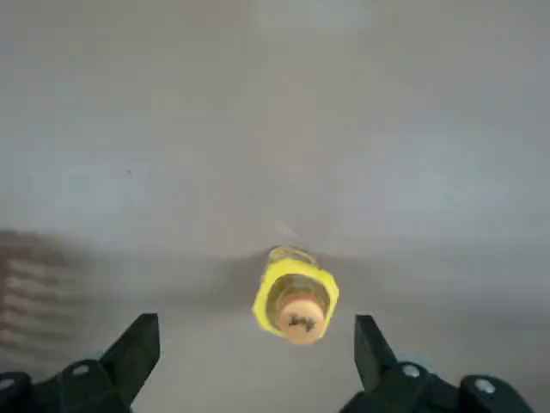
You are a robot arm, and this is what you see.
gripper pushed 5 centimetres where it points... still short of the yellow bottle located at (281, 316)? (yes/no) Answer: yes
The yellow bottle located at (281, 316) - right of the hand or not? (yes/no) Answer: yes
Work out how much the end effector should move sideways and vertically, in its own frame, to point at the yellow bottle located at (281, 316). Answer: right by 1.0 centimetres, down by 4.7 centimetres
